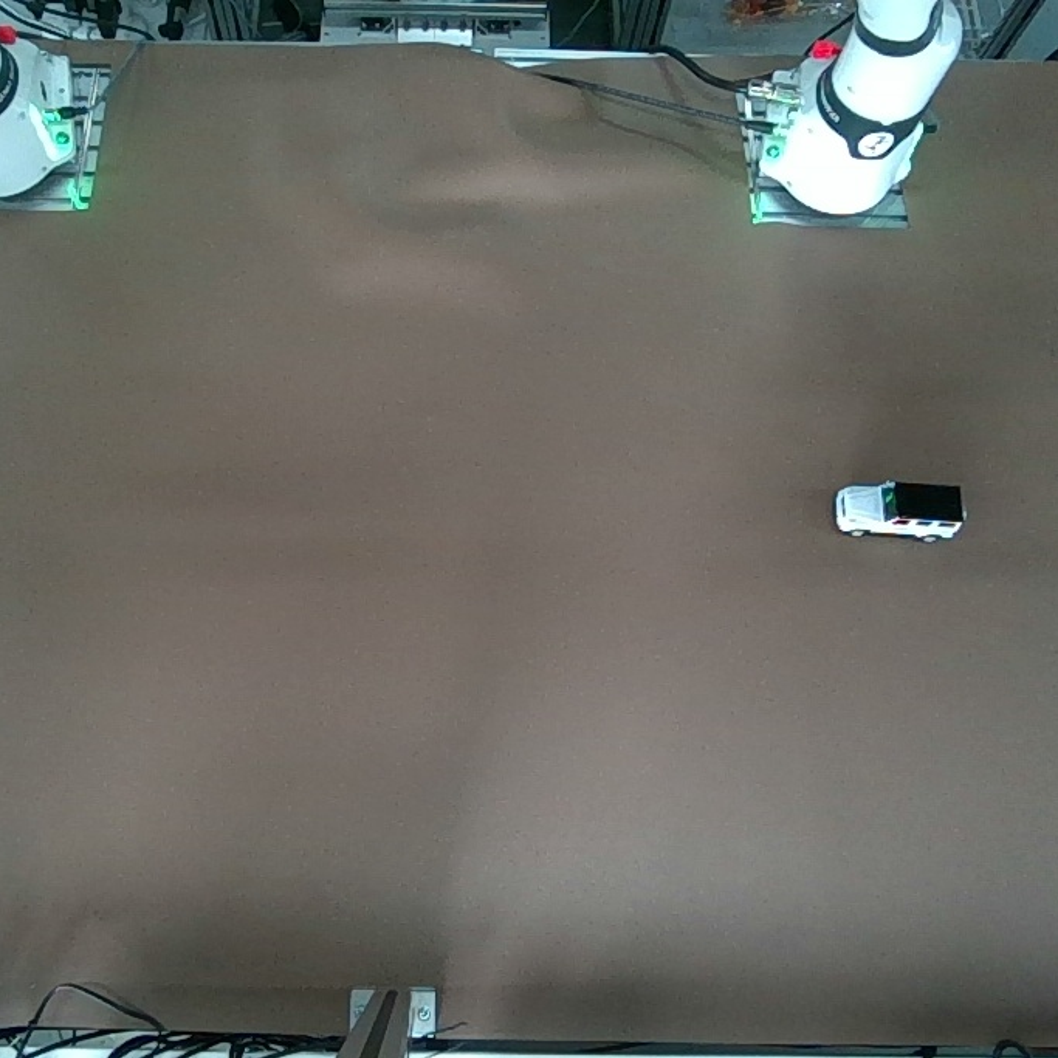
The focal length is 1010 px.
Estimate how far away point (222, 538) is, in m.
1.110
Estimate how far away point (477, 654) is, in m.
1.071
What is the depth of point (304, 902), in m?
0.991
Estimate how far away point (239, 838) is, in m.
1.012
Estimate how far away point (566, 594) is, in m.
1.093
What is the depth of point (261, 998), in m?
0.965
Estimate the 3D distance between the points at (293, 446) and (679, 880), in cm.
61.5
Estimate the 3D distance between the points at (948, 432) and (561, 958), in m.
0.727
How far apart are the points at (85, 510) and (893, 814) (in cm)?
91.0
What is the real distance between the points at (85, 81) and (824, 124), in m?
0.915
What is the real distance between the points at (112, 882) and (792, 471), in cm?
84.6
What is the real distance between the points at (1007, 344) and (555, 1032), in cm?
93.1
